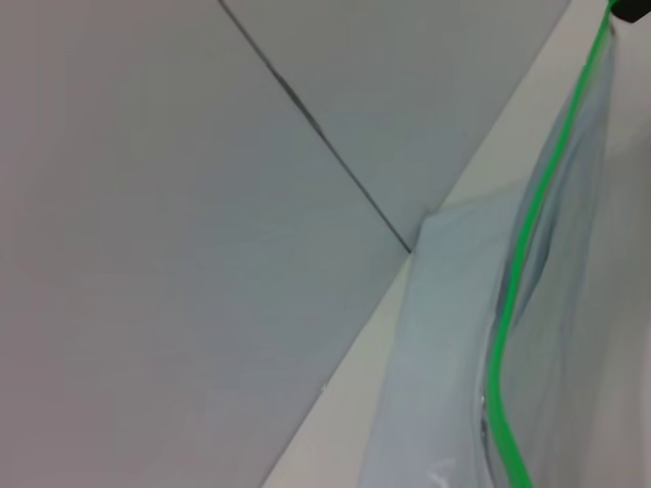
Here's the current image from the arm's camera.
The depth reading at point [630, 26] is 53.4 cm.
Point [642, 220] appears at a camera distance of 37.0 cm.
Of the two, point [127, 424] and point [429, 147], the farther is point [429, 147].
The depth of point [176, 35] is 35.9 cm.
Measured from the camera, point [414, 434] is 36.3 cm away.
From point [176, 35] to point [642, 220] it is 29.3 cm.
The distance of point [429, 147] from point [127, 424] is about 30.7 cm.
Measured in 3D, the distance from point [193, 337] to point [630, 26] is 44.8 cm.
